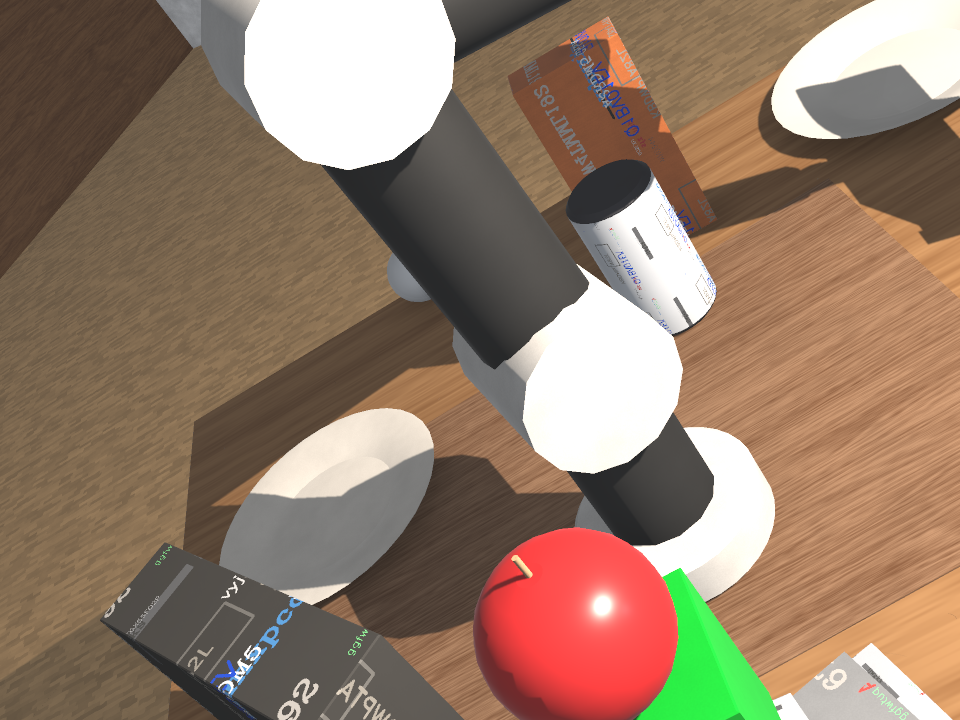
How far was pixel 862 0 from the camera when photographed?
8.040 feet

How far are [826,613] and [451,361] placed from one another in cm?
45.0

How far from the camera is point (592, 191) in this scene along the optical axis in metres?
0.839

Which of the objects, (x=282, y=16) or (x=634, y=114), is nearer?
(x=282, y=16)

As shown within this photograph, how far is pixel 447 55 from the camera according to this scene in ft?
1.669

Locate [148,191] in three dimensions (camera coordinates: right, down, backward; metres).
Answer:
(-1.121, -0.570, -4.047)

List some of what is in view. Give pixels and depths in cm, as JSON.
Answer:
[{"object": "box", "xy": [604, 117], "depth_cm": 89.7}, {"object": "plate", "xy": [332, 504], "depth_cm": 94.9}]

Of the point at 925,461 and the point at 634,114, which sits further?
the point at 634,114

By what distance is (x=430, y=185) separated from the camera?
0.546m

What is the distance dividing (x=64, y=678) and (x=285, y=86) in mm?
2003

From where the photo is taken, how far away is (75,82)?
15.119ft

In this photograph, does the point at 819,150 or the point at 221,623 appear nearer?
the point at 221,623

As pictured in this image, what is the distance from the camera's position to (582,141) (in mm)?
906

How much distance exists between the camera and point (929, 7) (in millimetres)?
992

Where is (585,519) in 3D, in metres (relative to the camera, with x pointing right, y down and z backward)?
(0.065, 0.099, -0.739)

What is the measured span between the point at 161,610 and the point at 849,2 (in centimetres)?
221.0

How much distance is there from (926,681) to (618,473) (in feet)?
0.609

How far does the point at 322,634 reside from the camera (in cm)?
59.0
